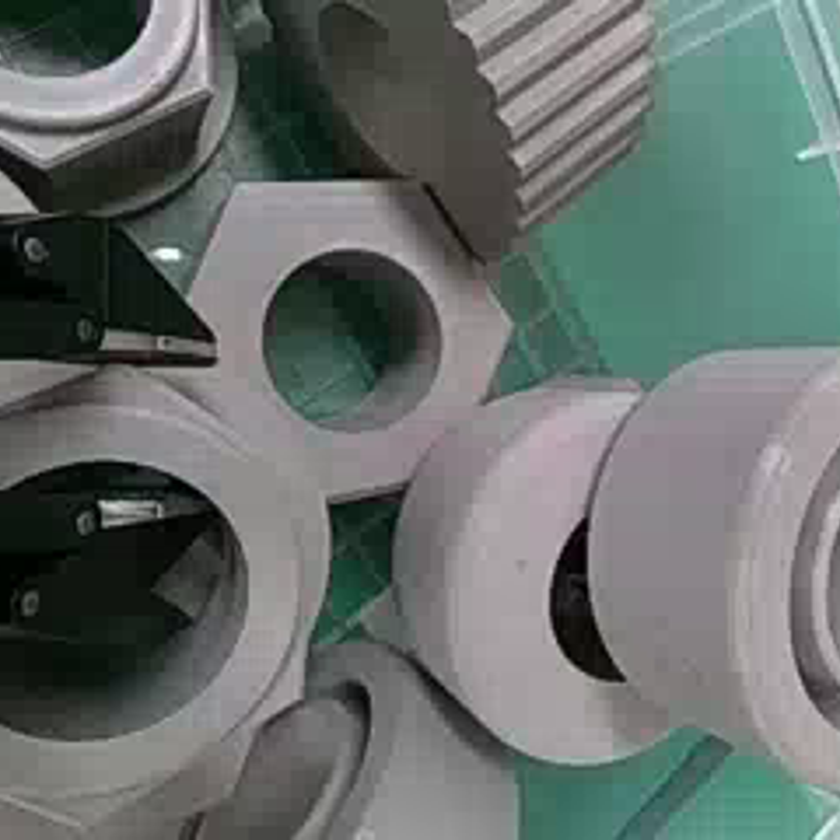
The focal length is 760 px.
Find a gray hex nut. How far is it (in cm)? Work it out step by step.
Pixel: (358, 232)
Opposite edges: (269, 419), (429, 198)
Size in the image = sqrt((429 - 269)^2 + (419 - 198)^2) = 273 px
Physical size ≈ 7.6 cm
Depth = focal length * physical size / size in the image = 760 * 7.6 / 273 = 21.2 cm
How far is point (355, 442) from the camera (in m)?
0.208
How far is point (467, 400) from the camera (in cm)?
22.4
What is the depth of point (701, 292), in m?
0.238
